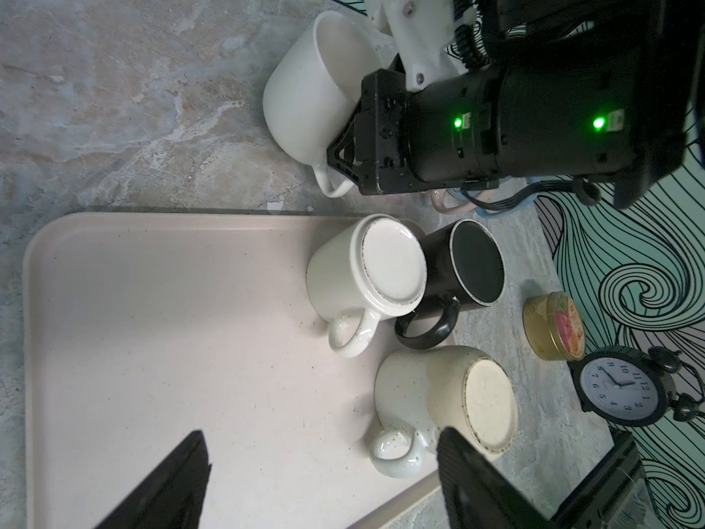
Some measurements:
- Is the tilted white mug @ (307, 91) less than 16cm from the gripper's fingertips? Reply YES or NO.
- NO.
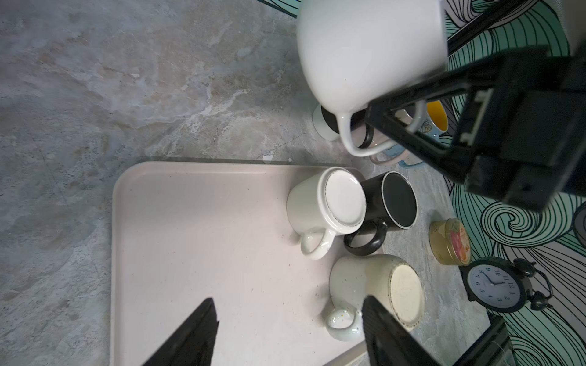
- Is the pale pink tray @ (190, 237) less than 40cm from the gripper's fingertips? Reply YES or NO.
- YES.
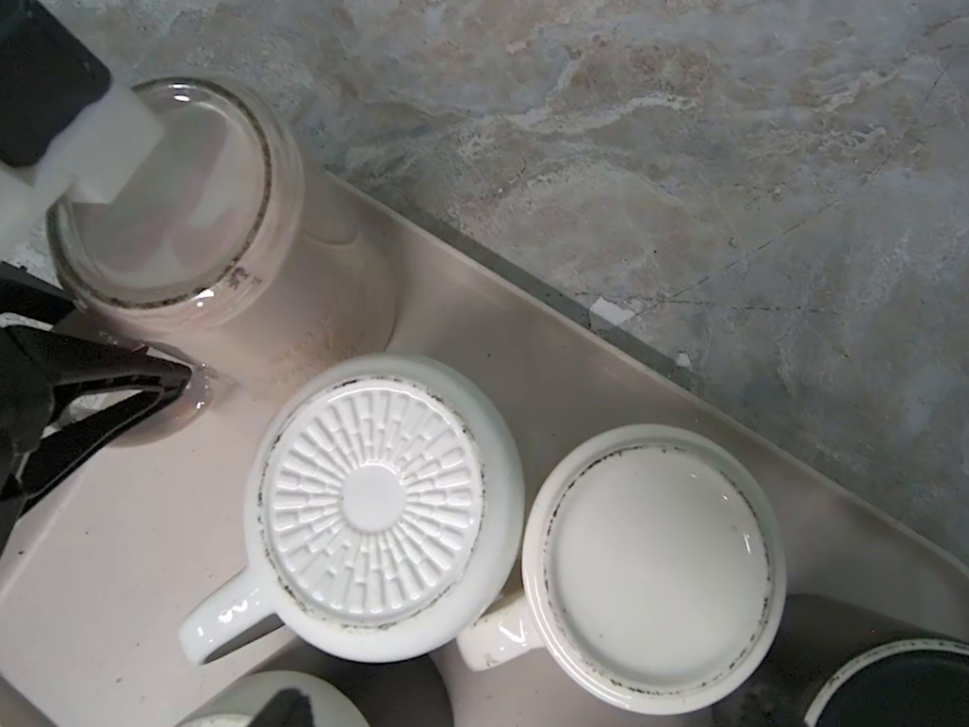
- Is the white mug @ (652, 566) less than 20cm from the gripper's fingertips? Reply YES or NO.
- YES.
